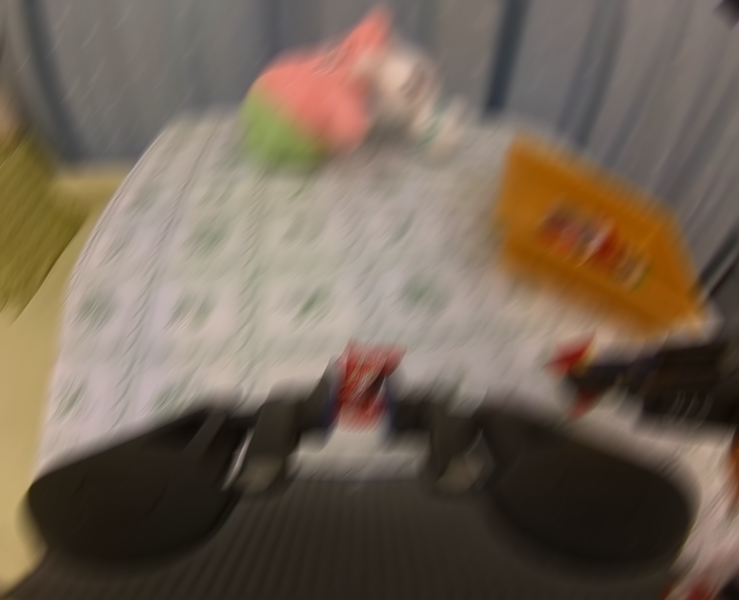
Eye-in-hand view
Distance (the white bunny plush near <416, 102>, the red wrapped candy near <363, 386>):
38.8 cm.
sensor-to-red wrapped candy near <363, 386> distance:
14.4 cm.
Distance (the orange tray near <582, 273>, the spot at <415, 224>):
17.9 cm.
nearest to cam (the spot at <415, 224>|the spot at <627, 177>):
The spot at <415, 224>.
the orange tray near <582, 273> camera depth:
27.6 cm.
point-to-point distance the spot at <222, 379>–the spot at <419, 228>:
24.0 cm.
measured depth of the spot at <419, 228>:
35.2 cm.
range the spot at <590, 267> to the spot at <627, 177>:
75.0 cm.
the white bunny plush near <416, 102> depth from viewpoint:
39.6 cm.
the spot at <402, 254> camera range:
32.6 cm.
